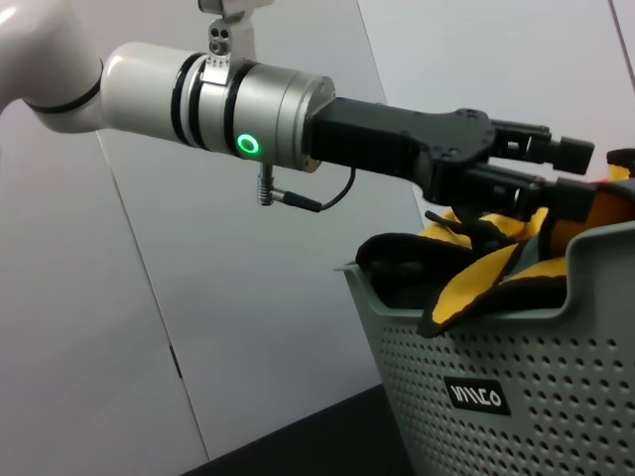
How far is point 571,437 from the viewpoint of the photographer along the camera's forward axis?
31.9 cm

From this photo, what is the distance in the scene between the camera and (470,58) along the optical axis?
2.333 feet

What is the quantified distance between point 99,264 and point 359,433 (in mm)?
360

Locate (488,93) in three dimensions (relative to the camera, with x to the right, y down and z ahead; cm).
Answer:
(19.1, -16.9, 70.1)

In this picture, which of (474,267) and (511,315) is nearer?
(511,315)

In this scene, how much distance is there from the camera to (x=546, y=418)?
0.328 meters

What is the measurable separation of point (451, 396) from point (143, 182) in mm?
474

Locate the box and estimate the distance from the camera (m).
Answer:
(516, 398), 0.344 m

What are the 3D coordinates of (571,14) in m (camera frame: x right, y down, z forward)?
(0.234, -0.214, 0.575)

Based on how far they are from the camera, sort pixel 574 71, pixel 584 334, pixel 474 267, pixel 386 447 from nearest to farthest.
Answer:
pixel 584 334 → pixel 474 267 → pixel 574 71 → pixel 386 447

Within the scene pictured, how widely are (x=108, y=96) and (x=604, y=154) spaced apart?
44.9 centimetres

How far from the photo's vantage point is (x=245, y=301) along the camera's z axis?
767mm

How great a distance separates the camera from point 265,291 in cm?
77.9

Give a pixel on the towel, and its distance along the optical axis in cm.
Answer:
(476, 283), 37.4 cm

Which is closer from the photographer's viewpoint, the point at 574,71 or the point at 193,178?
the point at 574,71

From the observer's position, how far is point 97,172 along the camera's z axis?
0.704 metres

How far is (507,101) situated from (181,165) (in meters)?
0.393

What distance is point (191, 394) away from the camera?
0.733 metres

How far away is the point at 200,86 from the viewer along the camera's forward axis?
35.8 centimetres
